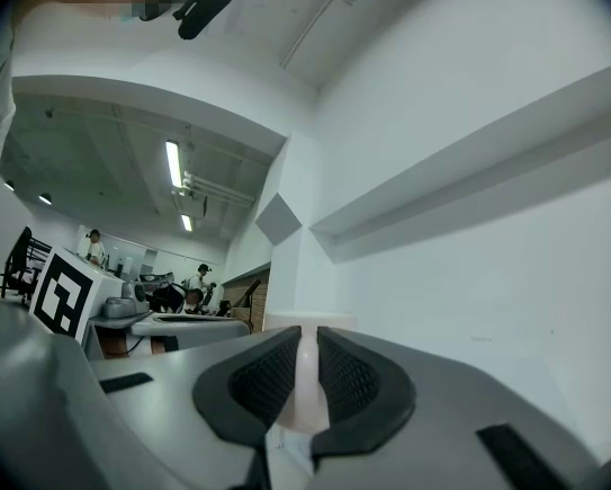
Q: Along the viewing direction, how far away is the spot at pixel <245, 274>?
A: 2.253 m
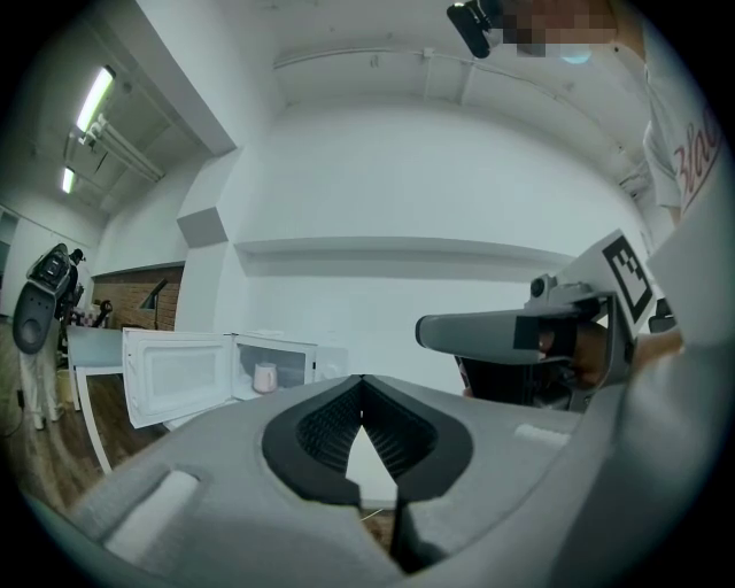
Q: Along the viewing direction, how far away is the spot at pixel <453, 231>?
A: 0.751 m
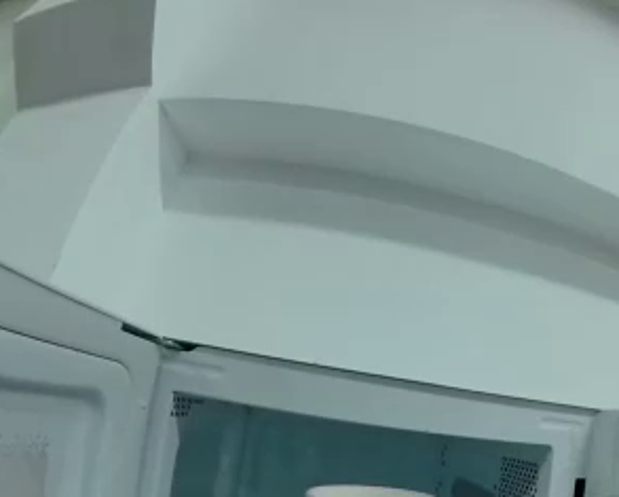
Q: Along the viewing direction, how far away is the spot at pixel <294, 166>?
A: 0.740 m
